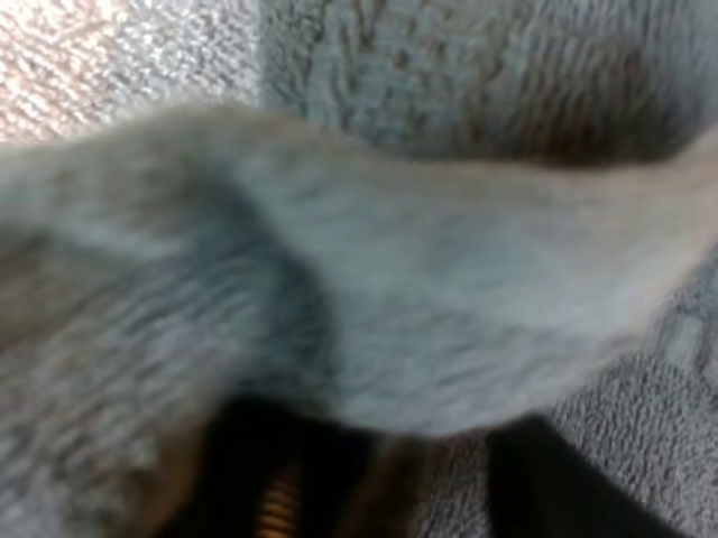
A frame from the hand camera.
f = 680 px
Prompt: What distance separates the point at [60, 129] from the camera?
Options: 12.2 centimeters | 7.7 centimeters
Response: 12.2 centimeters

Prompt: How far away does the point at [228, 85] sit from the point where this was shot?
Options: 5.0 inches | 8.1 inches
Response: 5.0 inches

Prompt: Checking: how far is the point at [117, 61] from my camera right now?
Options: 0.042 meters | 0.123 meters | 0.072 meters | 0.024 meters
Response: 0.123 meters

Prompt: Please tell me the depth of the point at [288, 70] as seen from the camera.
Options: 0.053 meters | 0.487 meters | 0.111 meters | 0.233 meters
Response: 0.111 meters

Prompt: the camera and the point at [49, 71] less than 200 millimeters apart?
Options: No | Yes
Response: Yes

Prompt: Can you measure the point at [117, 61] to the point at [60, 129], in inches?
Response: 0.6 inches

